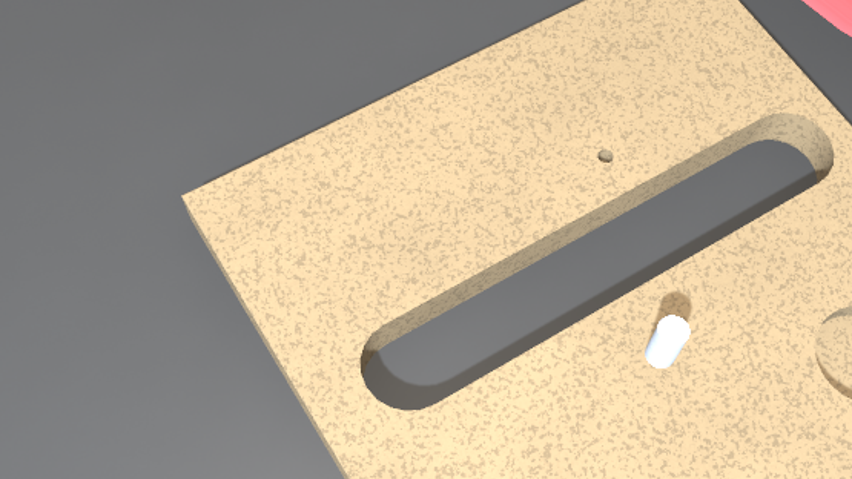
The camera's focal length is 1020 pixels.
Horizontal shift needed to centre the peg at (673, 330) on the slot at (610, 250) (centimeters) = 3 centimeters
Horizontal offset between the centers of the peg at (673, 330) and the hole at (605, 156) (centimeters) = 6 centimeters
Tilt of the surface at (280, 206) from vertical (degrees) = 90°
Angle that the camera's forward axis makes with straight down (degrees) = 28°
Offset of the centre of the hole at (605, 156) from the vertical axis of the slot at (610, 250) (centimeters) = 3 centimeters
